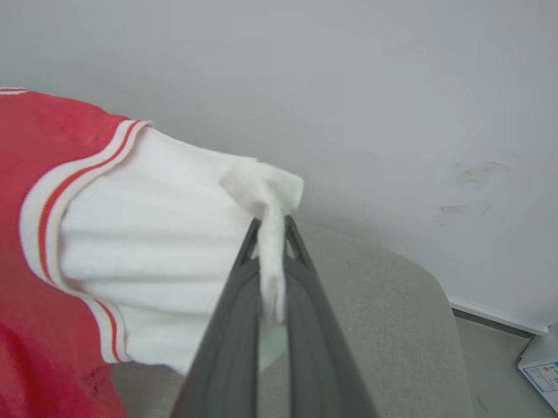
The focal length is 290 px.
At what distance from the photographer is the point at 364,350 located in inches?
14.27

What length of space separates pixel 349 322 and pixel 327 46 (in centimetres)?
38.4

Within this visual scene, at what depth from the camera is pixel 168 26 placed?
1.364 feet

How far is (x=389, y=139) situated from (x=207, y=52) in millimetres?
328

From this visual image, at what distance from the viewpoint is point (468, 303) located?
789mm

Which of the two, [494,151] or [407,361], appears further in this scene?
[494,151]

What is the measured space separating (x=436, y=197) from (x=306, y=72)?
0.34 meters

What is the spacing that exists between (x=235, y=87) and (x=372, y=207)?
364 mm

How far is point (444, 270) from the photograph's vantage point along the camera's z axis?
0.71m

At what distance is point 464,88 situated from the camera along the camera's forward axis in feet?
1.32

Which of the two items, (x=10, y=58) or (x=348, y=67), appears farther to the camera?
(x=10, y=58)

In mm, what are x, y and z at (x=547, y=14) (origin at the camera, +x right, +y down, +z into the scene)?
(321, -232, 323)

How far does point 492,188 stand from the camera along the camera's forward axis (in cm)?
51.4

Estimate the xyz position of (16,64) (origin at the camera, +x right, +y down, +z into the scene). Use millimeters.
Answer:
(-514, -283, 510)

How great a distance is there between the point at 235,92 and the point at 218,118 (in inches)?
2.48

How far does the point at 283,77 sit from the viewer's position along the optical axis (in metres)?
0.44

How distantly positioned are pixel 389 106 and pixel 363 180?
154 millimetres

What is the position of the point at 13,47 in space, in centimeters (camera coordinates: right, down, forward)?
(-49.6, -30.3, 48.4)

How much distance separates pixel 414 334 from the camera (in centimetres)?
40.2

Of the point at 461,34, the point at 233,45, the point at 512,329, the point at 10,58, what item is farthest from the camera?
the point at 512,329

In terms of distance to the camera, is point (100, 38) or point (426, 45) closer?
point (426, 45)

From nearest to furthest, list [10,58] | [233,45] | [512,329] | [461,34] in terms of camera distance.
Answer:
[461,34], [233,45], [10,58], [512,329]

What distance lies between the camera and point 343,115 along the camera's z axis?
0.47m
